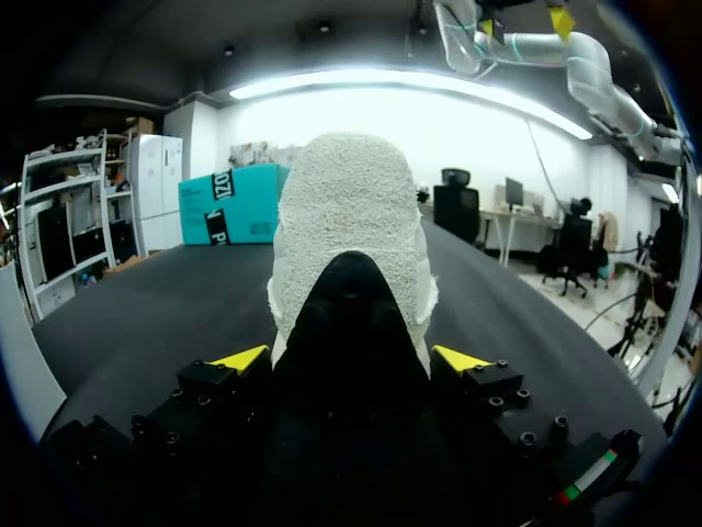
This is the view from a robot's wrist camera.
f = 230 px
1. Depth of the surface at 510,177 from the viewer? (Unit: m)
2.699 m
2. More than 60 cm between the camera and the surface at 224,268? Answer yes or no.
no
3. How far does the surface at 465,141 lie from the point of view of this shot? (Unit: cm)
264.7 cm
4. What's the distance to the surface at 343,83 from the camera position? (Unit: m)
2.572 m
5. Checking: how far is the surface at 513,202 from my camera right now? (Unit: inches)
99.8 in
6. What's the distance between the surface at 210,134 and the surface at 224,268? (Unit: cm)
380.9 cm
